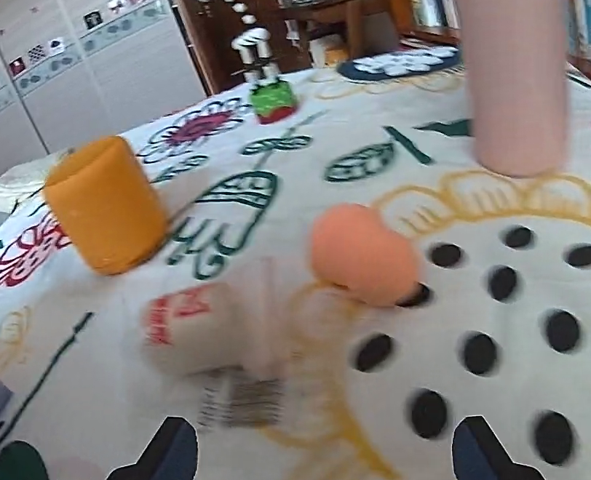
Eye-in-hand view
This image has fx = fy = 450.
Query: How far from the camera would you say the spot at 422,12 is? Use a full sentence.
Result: Looking through the camera, the spot at 422,12 is about 144.8 centimeters away.
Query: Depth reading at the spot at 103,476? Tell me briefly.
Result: The spot at 103,476 sits 16.8 centimeters from the camera.
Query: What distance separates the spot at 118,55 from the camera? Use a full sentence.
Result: The distance from the camera to the spot at 118,55 comes out to 318.0 centimeters.
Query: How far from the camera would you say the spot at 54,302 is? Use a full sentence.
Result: The camera sees the spot at 54,302 at a depth of 30.6 centimeters.
